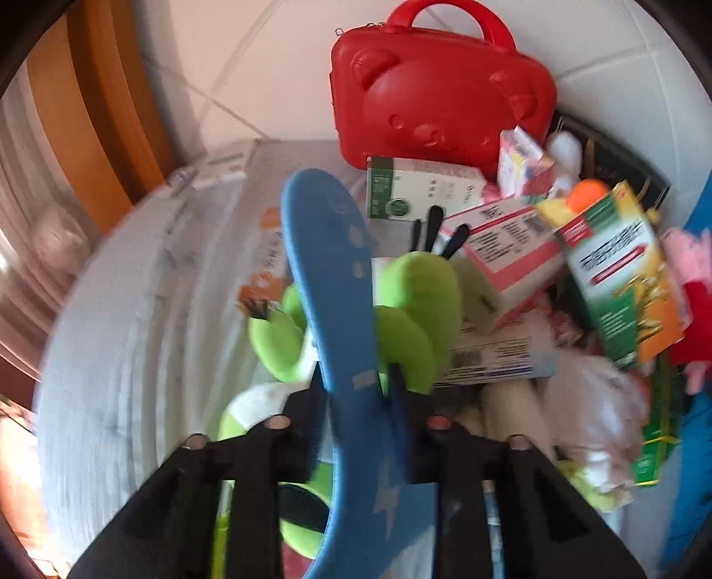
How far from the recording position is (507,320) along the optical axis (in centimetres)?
18.2

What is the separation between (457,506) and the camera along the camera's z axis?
46mm

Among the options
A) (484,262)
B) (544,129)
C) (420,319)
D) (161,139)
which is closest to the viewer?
(420,319)

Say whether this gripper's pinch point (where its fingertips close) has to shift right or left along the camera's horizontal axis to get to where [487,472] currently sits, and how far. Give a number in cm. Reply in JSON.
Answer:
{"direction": "right", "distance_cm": 4.0}

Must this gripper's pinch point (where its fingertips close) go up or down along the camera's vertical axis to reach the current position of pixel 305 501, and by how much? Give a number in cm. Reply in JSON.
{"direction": "down", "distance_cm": 5.1}

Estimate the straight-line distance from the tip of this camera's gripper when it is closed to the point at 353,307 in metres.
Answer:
0.040

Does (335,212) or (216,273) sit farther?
(216,273)

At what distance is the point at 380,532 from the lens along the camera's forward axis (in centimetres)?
7.7

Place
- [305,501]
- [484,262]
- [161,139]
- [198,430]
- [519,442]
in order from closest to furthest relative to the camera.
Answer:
[519,442]
[305,501]
[484,262]
[198,430]
[161,139]

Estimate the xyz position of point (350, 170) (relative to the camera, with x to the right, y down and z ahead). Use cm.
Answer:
(-0.5, -20.4, 39.8)

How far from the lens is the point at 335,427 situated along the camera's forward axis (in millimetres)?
88

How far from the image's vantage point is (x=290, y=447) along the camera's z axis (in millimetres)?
71

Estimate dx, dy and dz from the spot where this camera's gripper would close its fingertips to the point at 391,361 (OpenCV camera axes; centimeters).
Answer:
(1.7, -0.8, -1.3)

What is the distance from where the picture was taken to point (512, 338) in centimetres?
18.1

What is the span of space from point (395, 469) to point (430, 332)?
0.070m

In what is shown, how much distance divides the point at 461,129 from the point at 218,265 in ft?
1.075

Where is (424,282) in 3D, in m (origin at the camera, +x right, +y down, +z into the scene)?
(0.036, -0.009, 0.136)

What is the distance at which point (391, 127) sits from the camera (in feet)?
0.932

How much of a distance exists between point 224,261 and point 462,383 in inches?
10.97

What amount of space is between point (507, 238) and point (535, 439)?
0.145 meters

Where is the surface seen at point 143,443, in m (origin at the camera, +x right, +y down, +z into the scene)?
(-0.205, 0.138, 0.178)

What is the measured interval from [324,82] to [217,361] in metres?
0.476

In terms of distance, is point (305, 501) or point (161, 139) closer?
point (305, 501)

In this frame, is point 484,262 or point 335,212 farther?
point 484,262

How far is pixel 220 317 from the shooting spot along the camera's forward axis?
0.256m

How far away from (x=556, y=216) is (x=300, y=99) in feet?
1.539

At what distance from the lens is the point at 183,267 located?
0.969ft
